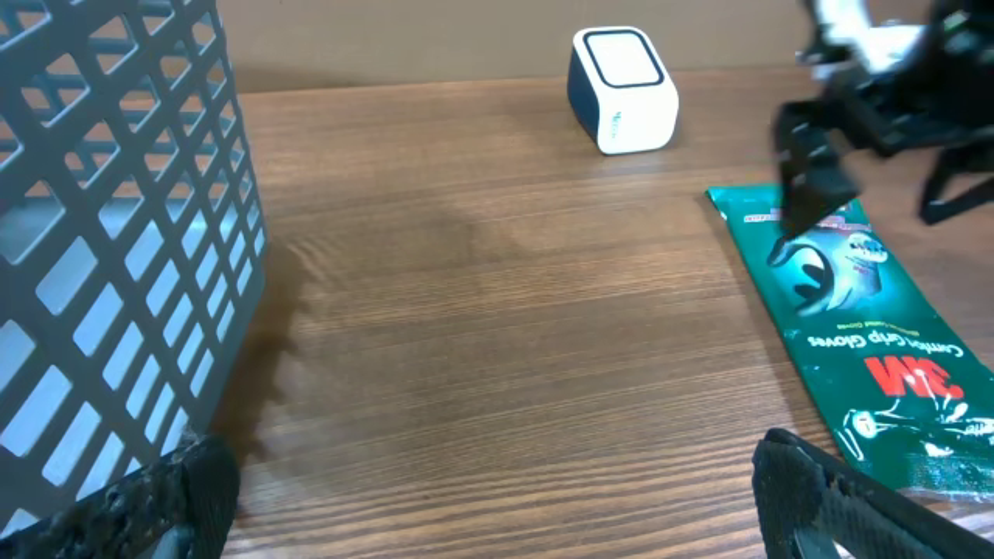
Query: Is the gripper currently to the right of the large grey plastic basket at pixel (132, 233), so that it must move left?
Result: Yes
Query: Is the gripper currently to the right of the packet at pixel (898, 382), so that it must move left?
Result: No
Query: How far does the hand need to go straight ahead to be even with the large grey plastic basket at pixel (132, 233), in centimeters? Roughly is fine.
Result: Roughly 11 cm
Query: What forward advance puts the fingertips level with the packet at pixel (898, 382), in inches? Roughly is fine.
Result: Roughly 8 in
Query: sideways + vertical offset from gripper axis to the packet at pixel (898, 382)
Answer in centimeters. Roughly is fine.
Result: Right: 27 cm and down: 14 cm
